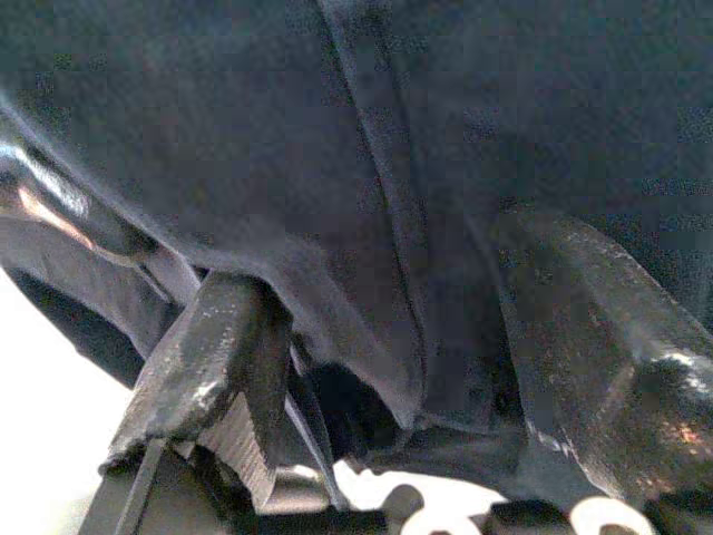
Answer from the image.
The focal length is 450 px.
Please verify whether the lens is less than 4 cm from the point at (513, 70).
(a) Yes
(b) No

b

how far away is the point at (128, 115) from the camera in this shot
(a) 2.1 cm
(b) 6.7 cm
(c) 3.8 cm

b

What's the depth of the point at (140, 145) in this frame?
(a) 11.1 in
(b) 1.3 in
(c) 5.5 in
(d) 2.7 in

d

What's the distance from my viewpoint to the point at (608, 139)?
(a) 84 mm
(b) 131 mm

a

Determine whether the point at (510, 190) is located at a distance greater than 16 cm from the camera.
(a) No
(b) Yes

a

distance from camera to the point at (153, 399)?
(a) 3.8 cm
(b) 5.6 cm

b

